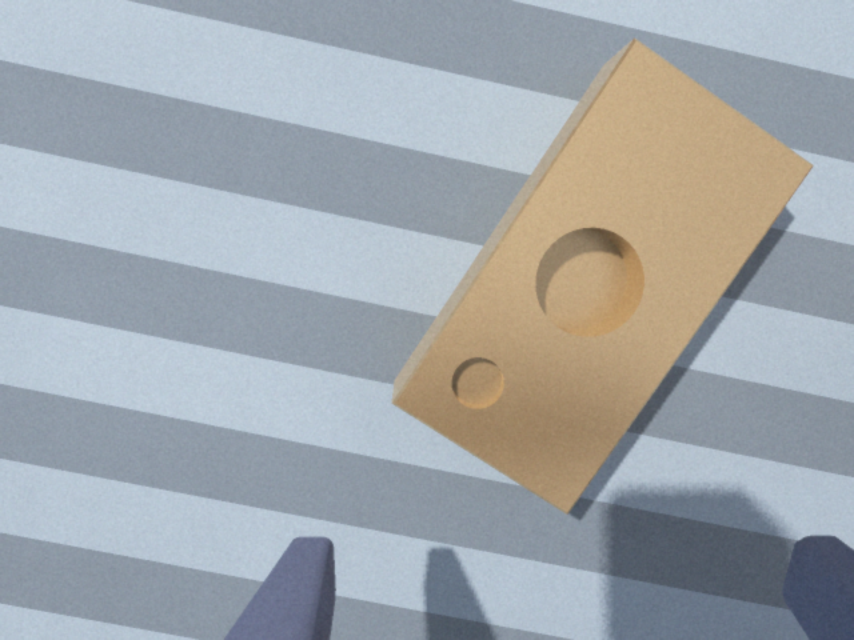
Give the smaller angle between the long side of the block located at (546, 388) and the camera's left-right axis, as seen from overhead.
approx. 57 deg

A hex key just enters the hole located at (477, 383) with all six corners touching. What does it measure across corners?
approx. 0.9 cm

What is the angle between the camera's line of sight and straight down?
approx. 7 deg

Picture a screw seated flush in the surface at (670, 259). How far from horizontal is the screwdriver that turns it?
approx. 90 deg

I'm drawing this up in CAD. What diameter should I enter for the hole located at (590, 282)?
approx. 1.9 cm

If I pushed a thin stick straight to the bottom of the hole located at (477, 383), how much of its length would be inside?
approx. 0.4 cm

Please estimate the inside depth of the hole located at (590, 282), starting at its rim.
approx. 1.0 cm

